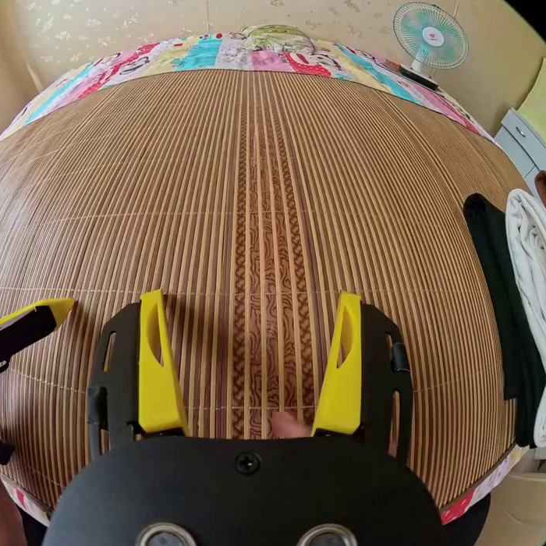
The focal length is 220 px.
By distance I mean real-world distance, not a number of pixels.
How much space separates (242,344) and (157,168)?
8.18 inches

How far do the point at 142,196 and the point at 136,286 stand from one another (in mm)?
100

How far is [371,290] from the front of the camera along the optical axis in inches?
6.79

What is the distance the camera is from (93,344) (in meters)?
0.123

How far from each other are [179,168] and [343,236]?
183 millimetres

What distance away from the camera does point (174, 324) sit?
0.140 metres

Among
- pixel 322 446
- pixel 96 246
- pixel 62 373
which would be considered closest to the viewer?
pixel 322 446

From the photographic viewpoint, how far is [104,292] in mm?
142

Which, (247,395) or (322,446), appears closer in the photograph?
(322,446)

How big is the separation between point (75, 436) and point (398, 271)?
302mm

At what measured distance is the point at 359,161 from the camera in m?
0.255

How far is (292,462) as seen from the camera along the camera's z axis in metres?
0.040

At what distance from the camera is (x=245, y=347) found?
5.50 inches

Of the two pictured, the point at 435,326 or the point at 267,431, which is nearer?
the point at 267,431

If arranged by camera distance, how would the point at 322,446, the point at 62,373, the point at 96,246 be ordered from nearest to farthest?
the point at 322,446 → the point at 62,373 → the point at 96,246

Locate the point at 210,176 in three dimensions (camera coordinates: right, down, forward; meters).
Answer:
(-0.062, -0.099, 0.208)

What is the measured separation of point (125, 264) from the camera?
0.155 m

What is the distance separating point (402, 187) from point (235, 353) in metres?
0.271

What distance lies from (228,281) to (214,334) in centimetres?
4.0

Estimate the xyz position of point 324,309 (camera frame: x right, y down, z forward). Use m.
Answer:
(0.038, 0.026, 0.159)

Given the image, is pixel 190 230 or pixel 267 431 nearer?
pixel 267 431

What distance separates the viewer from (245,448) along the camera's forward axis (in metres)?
0.043

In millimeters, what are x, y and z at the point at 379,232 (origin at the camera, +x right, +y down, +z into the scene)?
(104, -40, 202)
